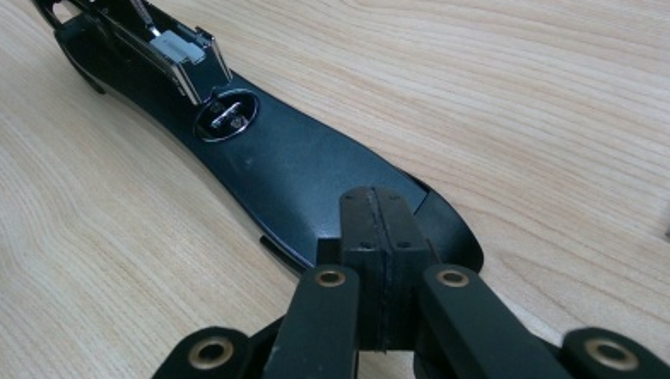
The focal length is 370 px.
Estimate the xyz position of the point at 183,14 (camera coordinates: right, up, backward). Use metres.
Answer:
(-0.091, 0.105, -0.224)

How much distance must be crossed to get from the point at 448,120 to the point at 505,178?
34 millimetres

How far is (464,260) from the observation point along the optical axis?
0.11 m

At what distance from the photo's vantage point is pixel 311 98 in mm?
171

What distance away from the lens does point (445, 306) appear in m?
0.06

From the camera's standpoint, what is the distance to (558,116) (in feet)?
0.48

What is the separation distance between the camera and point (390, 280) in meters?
0.07

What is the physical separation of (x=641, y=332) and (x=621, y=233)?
31mm

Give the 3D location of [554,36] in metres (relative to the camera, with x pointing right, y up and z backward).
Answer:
(0.103, 0.071, -0.172)

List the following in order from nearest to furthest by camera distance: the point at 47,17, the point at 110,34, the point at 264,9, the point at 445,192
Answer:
the point at 445,192
the point at 110,34
the point at 47,17
the point at 264,9

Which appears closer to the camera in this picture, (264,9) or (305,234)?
(305,234)

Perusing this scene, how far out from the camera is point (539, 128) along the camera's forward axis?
146 millimetres

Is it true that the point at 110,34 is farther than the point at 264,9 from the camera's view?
No

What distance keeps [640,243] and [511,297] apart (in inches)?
1.82

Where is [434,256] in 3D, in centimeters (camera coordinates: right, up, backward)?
(2.1, -1.4, -7.7)

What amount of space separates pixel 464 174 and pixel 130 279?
0.13m

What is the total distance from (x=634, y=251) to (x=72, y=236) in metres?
0.20

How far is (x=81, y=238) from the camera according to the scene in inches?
5.75

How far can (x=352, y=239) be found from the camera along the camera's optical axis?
0.244 feet

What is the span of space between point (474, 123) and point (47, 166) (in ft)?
0.62

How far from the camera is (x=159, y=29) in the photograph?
0.14 metres

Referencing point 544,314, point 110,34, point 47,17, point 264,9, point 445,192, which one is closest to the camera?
point 544,314

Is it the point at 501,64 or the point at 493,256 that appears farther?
the point at 501,64
